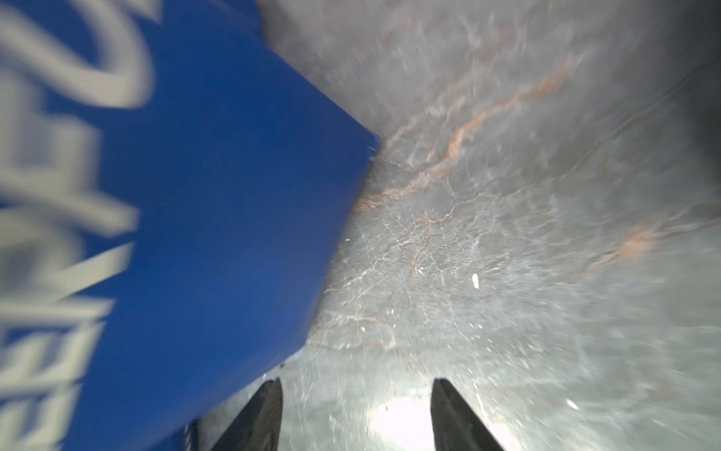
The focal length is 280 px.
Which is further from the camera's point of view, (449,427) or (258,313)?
(258,313)

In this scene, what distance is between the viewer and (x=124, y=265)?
0.084 metres

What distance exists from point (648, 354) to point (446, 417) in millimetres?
153

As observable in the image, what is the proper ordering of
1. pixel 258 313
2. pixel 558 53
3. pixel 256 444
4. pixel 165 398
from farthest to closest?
pixel 558 53
pixel 258 313
pixel 165 398
pixel 256 444

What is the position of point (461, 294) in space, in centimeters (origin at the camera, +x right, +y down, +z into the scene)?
(6.8, 4.4, 19.4)

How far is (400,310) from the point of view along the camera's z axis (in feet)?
0.688

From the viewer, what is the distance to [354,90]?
233 mm

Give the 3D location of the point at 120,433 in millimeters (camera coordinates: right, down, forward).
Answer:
(-93, 75, 107)

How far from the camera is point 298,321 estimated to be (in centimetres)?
19.4

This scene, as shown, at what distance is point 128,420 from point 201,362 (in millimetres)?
29

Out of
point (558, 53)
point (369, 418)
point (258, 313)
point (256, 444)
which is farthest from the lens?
point (369, 418)

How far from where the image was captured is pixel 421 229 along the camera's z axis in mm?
206

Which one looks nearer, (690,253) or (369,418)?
(690,253)

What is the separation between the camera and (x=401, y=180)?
0.214m

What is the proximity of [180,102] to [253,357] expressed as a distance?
13.3cm

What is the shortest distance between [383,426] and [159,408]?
0.509 ft

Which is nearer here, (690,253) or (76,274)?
(76,274)

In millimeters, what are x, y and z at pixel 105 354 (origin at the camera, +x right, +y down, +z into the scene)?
(-81, 38, 88)

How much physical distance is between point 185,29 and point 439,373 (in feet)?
0.709

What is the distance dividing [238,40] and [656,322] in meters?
0.237

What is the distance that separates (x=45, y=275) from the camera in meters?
0.068

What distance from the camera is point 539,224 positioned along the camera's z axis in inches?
6.99

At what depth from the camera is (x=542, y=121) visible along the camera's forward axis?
0.179 metres
